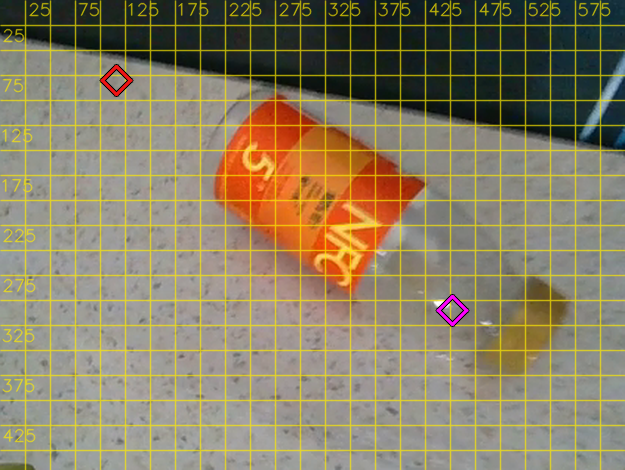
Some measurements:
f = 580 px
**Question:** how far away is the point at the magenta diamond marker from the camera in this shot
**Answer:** 22.9 cm

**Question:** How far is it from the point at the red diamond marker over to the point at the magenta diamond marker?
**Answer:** 23.7 cm

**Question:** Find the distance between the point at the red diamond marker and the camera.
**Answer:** 34.4 cm

